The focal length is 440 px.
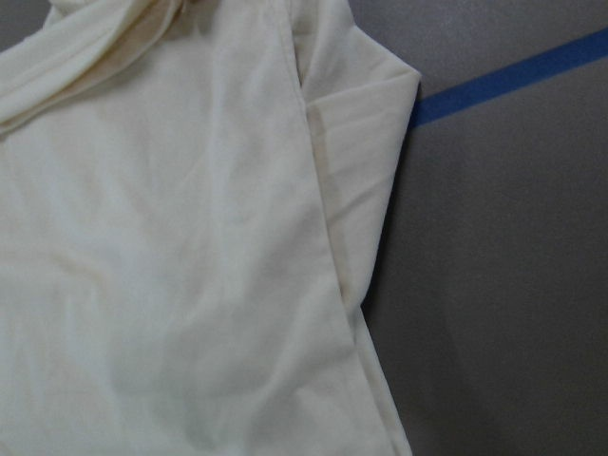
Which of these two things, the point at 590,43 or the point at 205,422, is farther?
the point at 205,422

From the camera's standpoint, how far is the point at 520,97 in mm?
169

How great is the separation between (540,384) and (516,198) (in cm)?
7.0

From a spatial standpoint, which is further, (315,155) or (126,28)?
(126,28)

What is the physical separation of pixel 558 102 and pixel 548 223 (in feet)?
0.15

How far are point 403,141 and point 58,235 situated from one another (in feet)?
0.56

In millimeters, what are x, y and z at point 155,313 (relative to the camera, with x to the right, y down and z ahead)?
(-68, 40, 199)

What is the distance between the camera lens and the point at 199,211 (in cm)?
19.7

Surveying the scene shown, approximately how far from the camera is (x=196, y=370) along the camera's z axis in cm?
19.0

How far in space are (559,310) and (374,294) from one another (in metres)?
0.07

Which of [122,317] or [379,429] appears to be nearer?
[379,429]

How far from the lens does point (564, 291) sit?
16.2 cm

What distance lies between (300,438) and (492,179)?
130mm

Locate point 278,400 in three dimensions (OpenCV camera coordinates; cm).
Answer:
(-1.1, 7.2, 18.2)

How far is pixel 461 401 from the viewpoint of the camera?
0.17 meters

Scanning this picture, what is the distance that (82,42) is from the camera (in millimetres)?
217

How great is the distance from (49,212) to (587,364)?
24.4 cm

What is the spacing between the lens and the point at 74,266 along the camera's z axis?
0.22 meters

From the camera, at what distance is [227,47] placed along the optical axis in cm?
19.8

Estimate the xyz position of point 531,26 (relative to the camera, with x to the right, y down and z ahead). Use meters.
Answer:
(0.088, -0.078, 0.169)

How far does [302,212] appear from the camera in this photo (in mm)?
181
